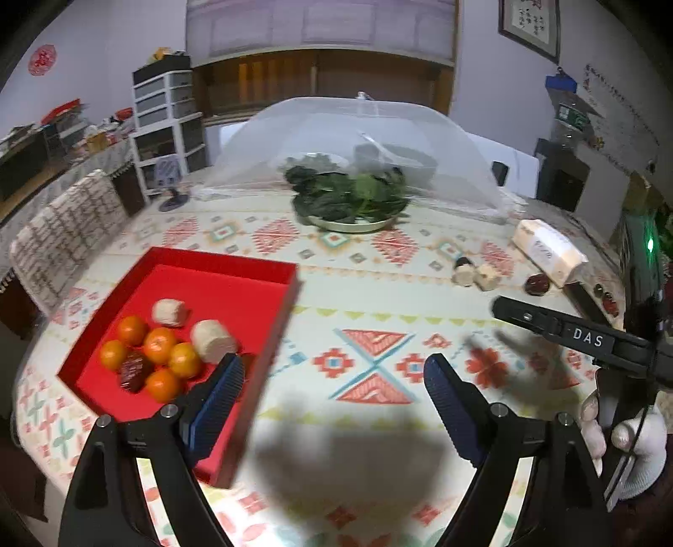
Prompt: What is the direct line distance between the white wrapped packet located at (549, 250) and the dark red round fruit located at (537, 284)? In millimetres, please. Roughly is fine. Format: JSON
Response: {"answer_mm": 93}

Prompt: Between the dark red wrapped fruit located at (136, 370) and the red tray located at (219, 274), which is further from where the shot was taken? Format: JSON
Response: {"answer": "red tray"}

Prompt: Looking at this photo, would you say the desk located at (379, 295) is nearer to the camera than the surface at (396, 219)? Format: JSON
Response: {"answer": true}

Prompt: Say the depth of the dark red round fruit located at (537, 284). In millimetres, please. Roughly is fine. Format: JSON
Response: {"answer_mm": 297}

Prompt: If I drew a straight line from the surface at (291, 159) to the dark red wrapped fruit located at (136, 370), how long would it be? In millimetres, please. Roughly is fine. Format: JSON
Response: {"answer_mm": 537}

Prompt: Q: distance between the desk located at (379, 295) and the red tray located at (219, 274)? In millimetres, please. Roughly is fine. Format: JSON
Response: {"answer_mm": 203}

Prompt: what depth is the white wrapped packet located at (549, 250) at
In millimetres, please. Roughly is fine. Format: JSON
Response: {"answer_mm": 327}

